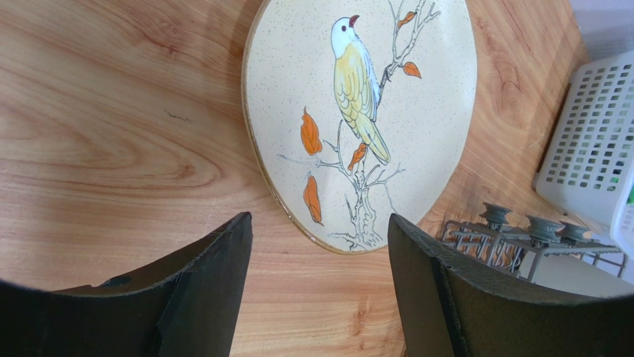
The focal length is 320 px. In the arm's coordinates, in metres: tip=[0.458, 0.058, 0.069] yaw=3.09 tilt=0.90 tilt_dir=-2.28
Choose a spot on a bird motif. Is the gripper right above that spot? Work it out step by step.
Bird motif: pixel (365, 112)
Where the gripper would land: (286, 207)
Error right in the picture ≈ 0.072 m
Error up in the picture ≈ 0.051 m
Picture right, in the arm's axes = (cos(yaw), sin(yaw)) = (cos(3.09), sin(3.09)) = (-0.999, 0.052)
Picture up, in the arm's axes = (-sin(yaw), cos(yaw)) = (-0.052, -0.999)
Move = error right × picture right + error up × picture up = 0.072 × (-0.999, 0.052) + 0.051 × (-0.052, -0.999) = (-0.075, -0.047) m
Target = tip + move = (0.458, 0.058) + (-0.075, -0.047) = (0.383, 0.011) m
Distance to move = √((-0.075)² + (-0.047)²) = 0.089 m
Lined up (within 0.02 m)? 0.089 ≥ 0.02, so no
